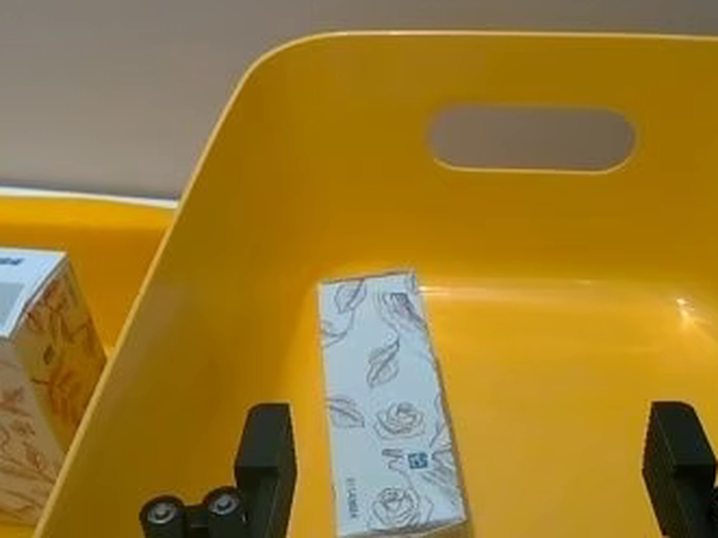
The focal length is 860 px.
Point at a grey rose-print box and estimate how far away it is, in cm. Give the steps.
Pixel: (395, 471)
Edges: (331, 450), (449, 433)
Apparent size = sqrt((449 - 331)^2 + (450 - 433)^2) = 119 px
Physical size: about 3.4 cm
Depth = focal length * physical size / apparent size = 860 * 3.4 / 119 = 24.6 cm
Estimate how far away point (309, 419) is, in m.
0.330
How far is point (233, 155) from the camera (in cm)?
28.0
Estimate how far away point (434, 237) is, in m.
0.366
